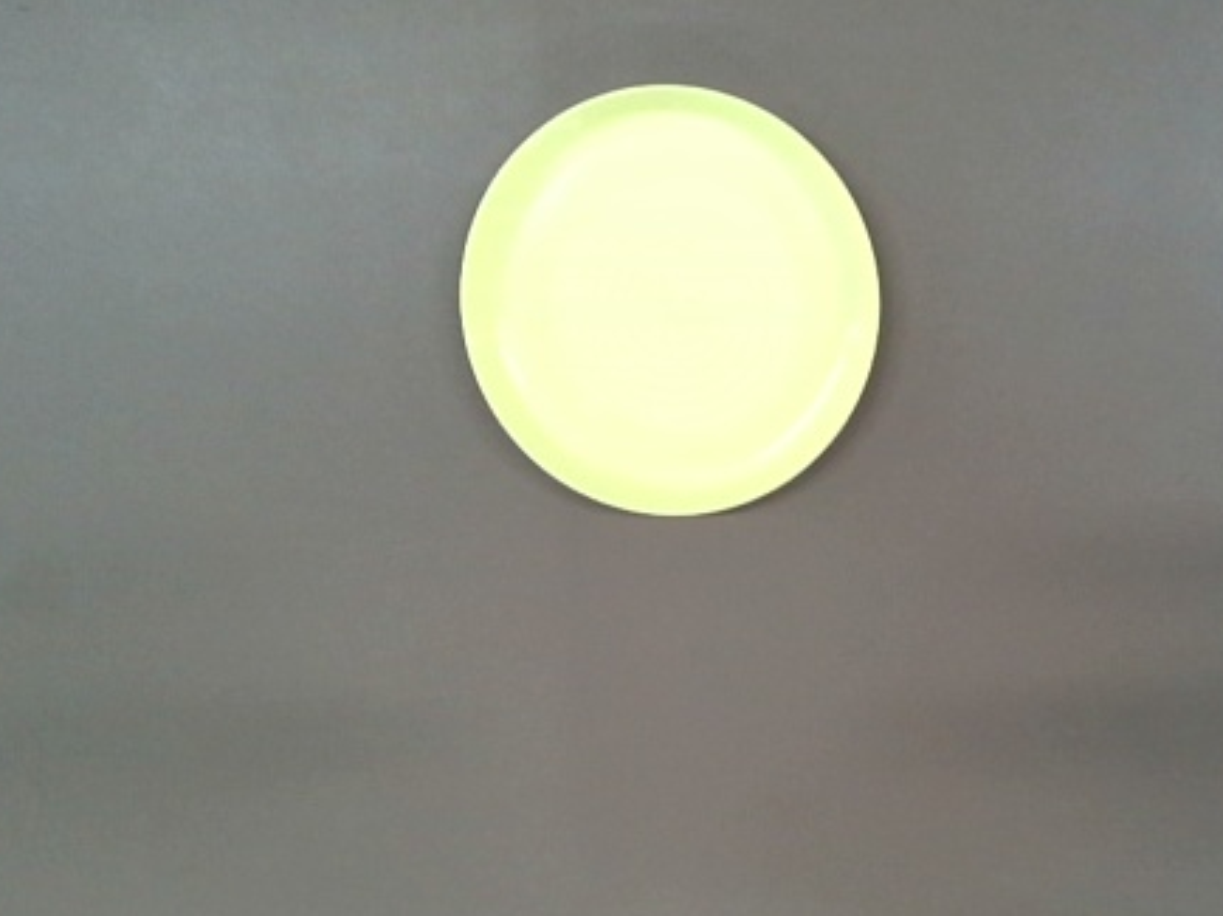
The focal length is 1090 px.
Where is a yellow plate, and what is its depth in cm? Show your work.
Location: (672, 302)
Edges: (519, 148), (822, 451)
Span in pixels = √((822 − 519)² + (451 − 148)²) = 429 px
Real span ≈ 18.7 cm
Depth = focal length × real span ÷ span in pixels = 1090 × 18.7 ÷ 429 = 47.5 cm
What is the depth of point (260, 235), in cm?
49.2
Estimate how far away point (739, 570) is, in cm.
52.6
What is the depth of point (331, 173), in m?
0.486
